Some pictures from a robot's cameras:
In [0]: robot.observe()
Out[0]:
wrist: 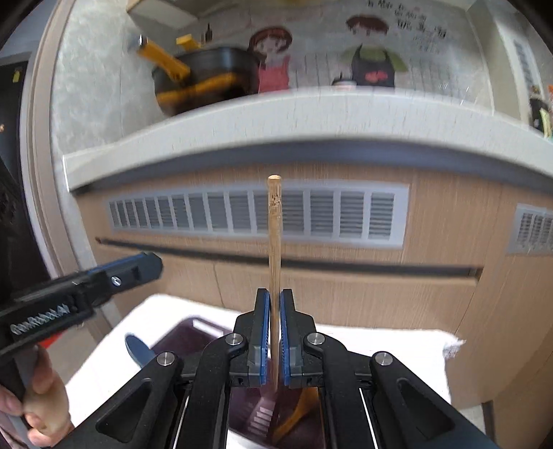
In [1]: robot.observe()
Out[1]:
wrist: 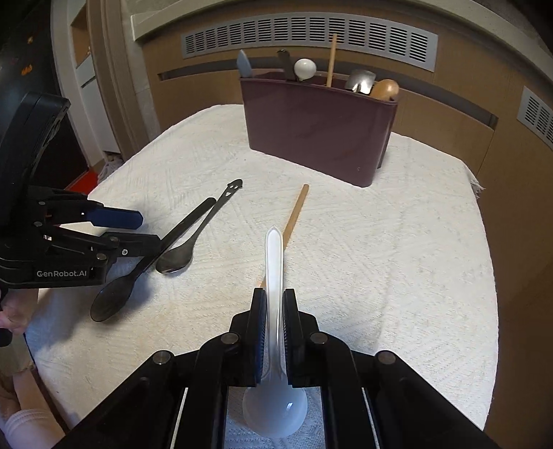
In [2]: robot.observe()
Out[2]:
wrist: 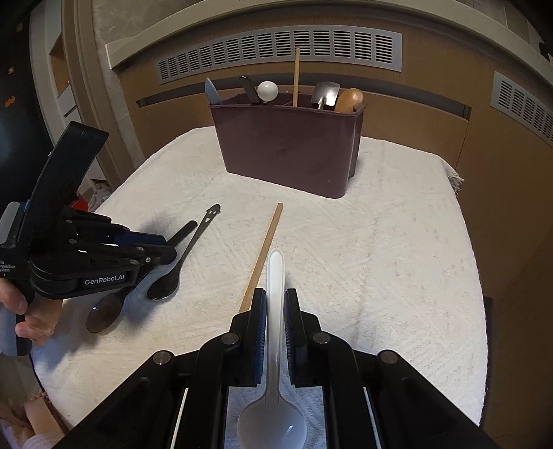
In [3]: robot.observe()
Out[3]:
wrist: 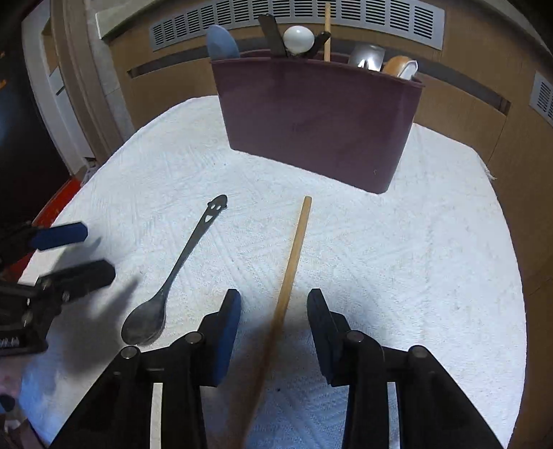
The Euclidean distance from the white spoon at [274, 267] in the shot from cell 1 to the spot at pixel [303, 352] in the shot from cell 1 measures 79 millimeters.
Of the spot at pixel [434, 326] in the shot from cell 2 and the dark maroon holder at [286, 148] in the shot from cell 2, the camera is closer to the spot at pixel [434, 326] in the shot from cell 2.
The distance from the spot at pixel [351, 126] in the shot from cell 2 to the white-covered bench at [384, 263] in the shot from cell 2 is 134 millimeters.
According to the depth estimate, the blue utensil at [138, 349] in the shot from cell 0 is 144 millimeters from the camera.
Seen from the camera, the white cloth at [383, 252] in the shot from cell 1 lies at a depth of 175 millimeters.
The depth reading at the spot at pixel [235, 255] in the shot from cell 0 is 350 millimeters.
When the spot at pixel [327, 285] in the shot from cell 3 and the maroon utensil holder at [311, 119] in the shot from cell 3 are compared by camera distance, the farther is the maroon utensil holder at [311, 119] in the shot from cell 3.
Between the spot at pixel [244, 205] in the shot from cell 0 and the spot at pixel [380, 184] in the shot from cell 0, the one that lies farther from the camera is the spot at pixel [244, 205] in the shot from cell 0.
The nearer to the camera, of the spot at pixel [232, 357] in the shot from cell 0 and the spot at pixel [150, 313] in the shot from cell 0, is the spot at pixel [232, 357] in the shot from cell 0.
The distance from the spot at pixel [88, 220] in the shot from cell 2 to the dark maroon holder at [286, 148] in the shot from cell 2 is 222 millimeters.
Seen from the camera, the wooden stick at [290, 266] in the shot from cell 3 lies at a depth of 141 millimeters.
